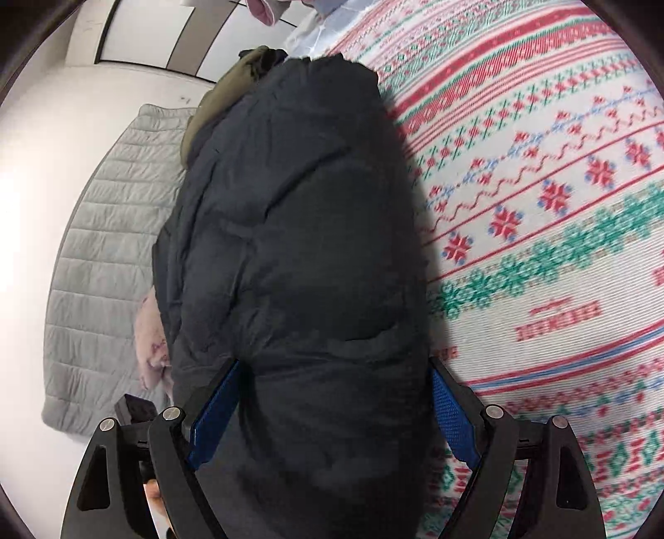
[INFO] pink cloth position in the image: [152, 340]
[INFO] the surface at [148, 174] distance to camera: 75.4 centimeters
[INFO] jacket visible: YES
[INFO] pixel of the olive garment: [233, 83]
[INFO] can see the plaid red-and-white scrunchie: NO
